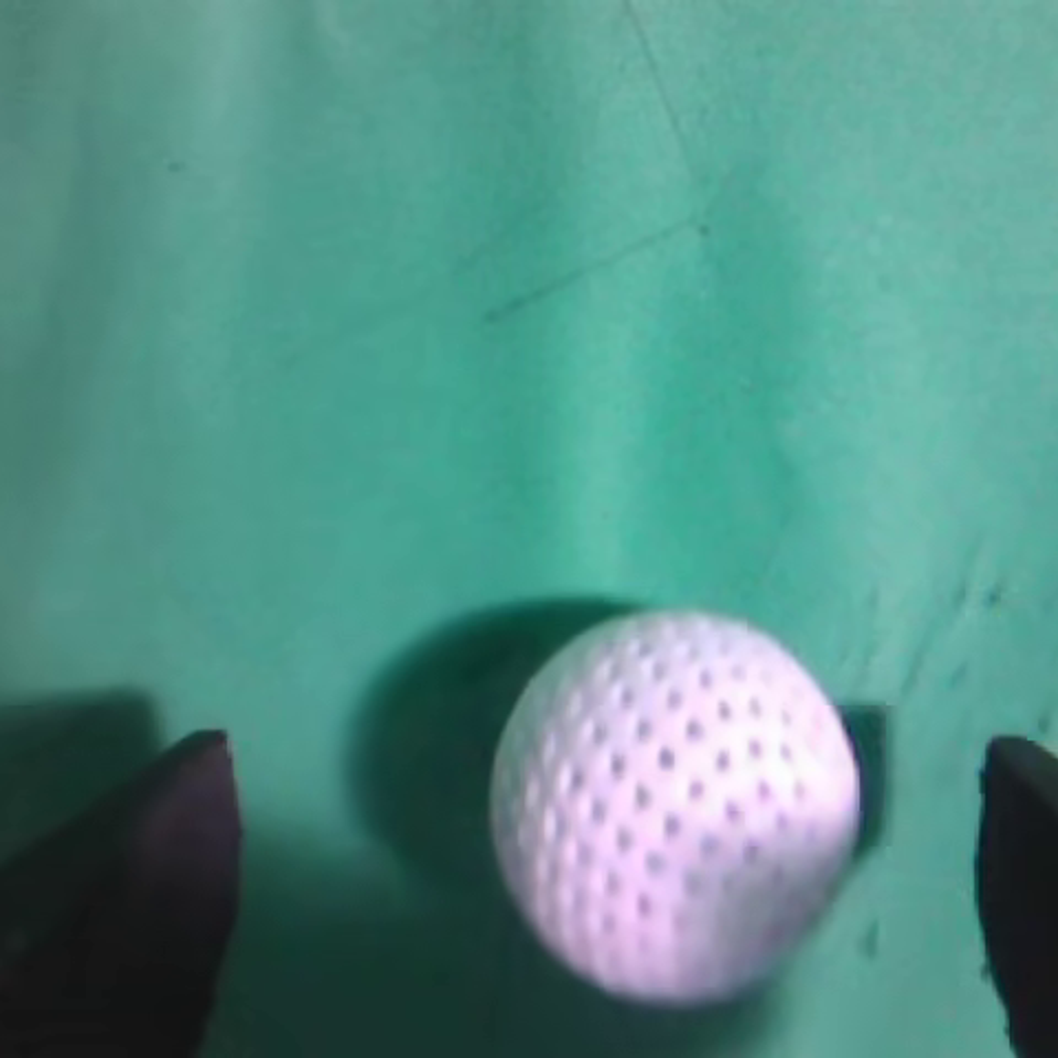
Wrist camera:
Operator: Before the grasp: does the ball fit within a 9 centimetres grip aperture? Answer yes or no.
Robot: yes
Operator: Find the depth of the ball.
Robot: 10.9 centimetres
